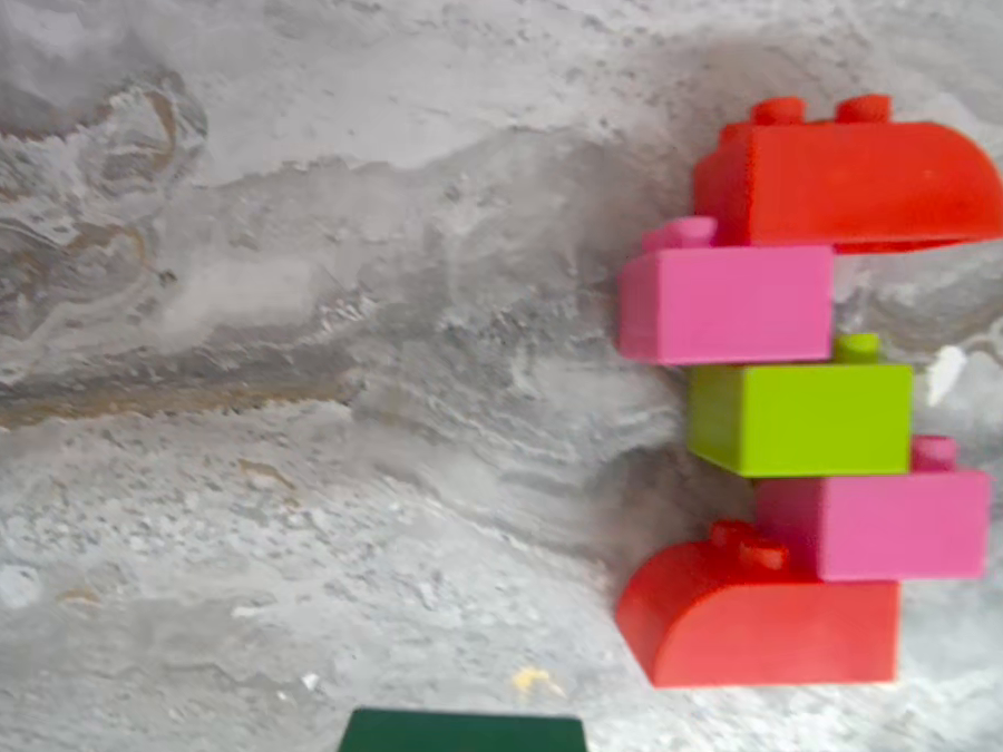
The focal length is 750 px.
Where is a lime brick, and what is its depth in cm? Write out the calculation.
Pixel: (778, 421)
Edge pixels: (798, 365), (802, 476)
Apparent span = √((802 - 798)² + (476 - 365)²) = 111 px
Real span ≈ 1.9 cm
Depth = focal length · real span / apparent span = 750 · 1.9 / 111 = 12.8 cm
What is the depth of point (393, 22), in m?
0.157
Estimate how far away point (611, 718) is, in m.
0.178
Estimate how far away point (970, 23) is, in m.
0.159
